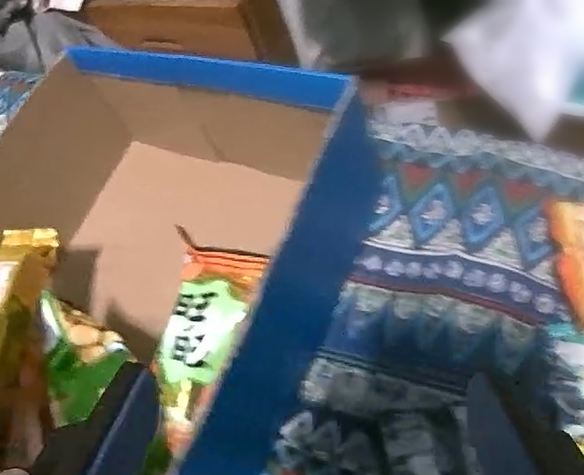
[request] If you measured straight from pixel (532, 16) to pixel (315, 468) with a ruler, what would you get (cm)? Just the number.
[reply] 37.6
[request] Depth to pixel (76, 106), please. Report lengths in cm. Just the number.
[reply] 38.0
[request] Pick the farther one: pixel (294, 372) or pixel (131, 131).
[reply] pixel (131, 131)
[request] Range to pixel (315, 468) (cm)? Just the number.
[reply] 28.2
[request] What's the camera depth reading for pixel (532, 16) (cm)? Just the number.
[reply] 39.5
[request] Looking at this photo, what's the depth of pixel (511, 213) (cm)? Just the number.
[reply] 30.9
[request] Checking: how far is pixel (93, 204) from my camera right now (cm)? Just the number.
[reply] 42.1
